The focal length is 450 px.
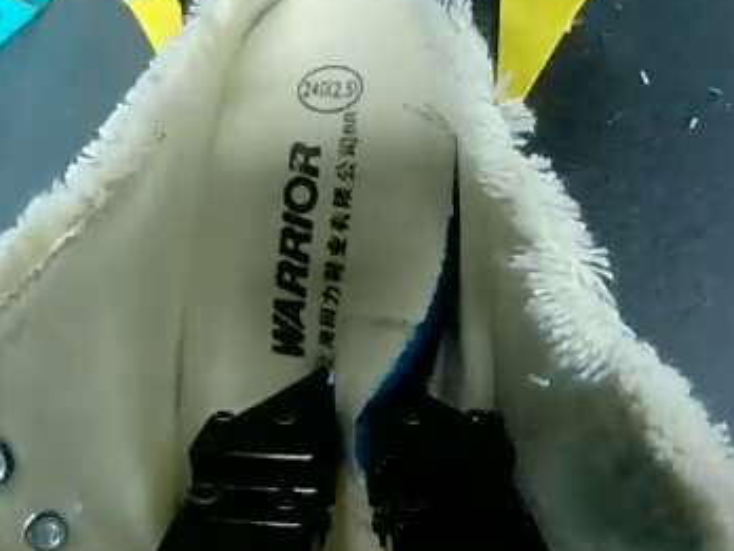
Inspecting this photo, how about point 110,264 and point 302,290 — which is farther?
point 302,290

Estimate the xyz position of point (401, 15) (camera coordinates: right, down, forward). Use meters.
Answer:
(0.009, -0.064, 0.098)

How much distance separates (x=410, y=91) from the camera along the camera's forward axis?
0.099 m

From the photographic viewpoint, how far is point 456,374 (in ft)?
0.313

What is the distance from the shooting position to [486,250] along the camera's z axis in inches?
3.46

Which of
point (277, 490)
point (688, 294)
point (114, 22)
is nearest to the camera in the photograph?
point (277, 490)

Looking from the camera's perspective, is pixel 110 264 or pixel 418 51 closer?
pixel 110 264

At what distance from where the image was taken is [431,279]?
99mm

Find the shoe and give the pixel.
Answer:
(85, 397)

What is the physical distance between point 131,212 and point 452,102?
0.240ft

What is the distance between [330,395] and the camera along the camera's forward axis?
0.094 meters

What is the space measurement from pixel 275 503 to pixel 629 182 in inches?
4.32

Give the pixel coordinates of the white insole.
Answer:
[296,229]

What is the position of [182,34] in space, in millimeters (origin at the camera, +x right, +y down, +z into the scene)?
(-41, -53, 83)

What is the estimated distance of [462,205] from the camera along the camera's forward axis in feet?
0.310

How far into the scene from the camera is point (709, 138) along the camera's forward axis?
0.093 meters

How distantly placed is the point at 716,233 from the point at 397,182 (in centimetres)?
8.9

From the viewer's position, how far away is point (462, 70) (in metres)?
0.093

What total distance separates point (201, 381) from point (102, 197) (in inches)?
1.98
